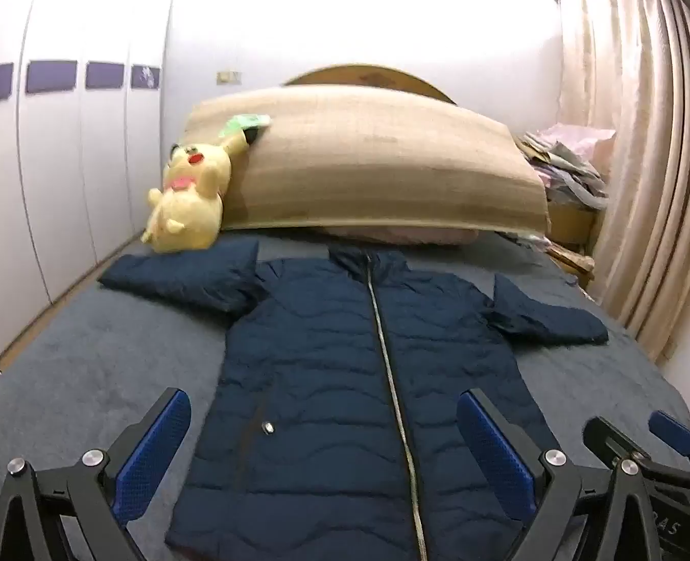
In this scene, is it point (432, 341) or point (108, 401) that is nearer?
point (108, 401)

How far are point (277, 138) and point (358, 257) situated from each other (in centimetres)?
43.1

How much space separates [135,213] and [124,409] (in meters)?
1.781

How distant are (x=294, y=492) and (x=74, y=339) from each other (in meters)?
0.439

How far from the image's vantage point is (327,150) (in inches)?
30.94

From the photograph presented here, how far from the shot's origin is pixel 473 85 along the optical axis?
1.633 meters

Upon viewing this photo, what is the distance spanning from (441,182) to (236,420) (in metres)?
0.740

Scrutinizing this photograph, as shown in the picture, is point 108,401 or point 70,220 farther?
point 70,220

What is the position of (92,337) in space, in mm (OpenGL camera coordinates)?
(-413, -87, -386)

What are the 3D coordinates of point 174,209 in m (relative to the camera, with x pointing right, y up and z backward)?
(-0.370, 0.163, -0.606)

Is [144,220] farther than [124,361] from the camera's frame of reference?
Yes

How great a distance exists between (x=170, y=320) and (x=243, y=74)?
6.011ft

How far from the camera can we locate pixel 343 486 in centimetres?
25.1

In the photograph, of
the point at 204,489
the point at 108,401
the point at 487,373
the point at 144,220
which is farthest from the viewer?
the point at 144,220

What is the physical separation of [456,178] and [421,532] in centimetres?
79.5

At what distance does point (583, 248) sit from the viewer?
1.466 m

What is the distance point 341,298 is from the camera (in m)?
0.578

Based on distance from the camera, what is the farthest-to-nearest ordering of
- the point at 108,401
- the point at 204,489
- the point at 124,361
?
the point at 124,361 → the point at 108,401 → the point at 204,489

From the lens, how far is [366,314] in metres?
0.548

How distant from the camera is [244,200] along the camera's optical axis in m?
0.810

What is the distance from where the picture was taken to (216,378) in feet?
1.234

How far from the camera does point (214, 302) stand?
0.467 m

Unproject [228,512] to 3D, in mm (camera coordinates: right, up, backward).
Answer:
(-101, -207, -209)
